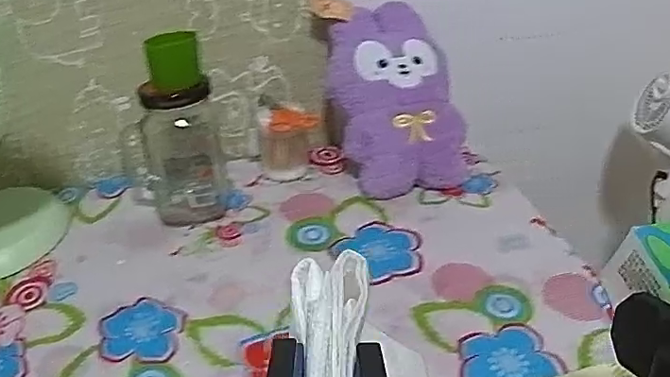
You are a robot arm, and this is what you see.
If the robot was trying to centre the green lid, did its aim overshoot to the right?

Yes.

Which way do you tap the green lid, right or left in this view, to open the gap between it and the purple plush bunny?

Left.

